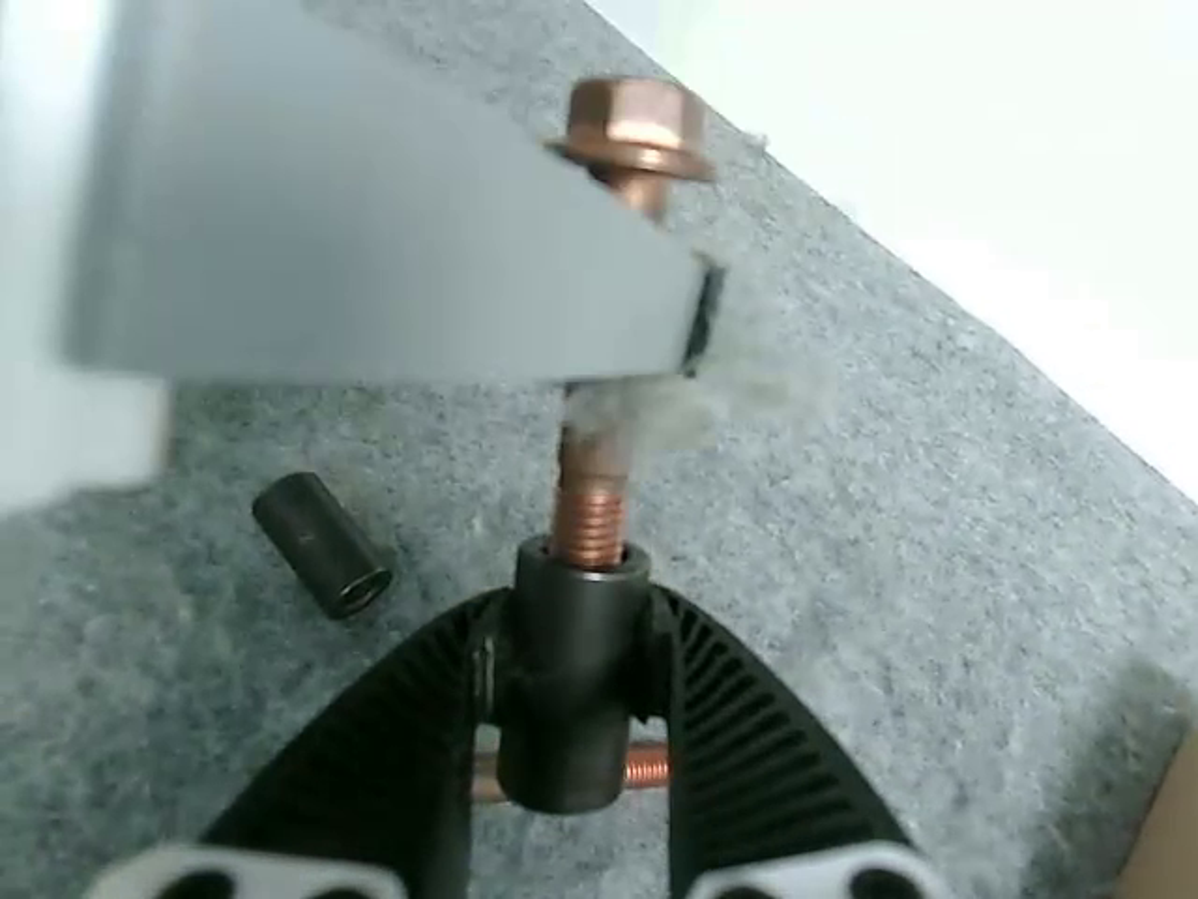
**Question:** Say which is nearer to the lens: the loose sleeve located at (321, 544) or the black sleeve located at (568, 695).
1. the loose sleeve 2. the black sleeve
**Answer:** 2

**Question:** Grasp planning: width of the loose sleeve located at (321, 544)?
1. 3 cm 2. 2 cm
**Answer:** 2

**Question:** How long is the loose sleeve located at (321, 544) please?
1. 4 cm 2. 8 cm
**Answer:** 1

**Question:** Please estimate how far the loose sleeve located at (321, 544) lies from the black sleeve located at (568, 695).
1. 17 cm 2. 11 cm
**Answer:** 2

